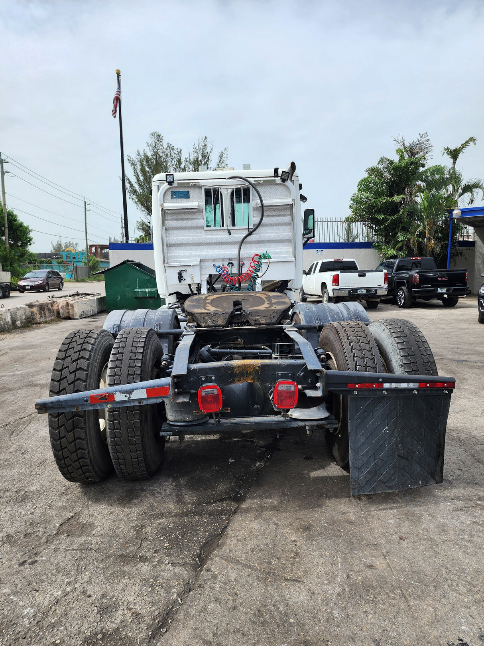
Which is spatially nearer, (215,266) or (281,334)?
(281,334)

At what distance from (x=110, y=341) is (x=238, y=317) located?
1.31 m

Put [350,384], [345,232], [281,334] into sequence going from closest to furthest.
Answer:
[350,384]
[281,334]
[345,232]

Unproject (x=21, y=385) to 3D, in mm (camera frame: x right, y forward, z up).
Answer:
(-3306, 6363, -932)

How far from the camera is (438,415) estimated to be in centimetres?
290

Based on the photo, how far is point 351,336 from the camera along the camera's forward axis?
3330mm

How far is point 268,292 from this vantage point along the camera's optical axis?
194 inches

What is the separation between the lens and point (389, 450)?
287cm

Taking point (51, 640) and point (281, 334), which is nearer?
point (51, 640)

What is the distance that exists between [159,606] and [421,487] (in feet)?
6.62

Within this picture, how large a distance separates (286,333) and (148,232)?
81.6 ft

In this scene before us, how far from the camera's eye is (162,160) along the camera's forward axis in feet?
88.9

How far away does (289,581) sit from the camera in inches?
87.9

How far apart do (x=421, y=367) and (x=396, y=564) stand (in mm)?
1403

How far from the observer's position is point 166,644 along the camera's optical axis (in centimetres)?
187

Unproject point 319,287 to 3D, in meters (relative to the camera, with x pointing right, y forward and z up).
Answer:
(2.91, 15.95, 1.32)

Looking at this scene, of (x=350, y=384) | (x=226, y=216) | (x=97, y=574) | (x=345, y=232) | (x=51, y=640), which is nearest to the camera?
(x=51, y=640)

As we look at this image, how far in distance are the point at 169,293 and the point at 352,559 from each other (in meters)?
4.10

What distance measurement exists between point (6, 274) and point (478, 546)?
34.3m

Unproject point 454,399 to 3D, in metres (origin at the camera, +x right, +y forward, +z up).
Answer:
(2.62, 5.24, -0.94)

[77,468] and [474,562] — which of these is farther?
[77,468]

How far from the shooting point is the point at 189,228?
5613mm

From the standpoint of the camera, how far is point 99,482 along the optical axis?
10.9ft
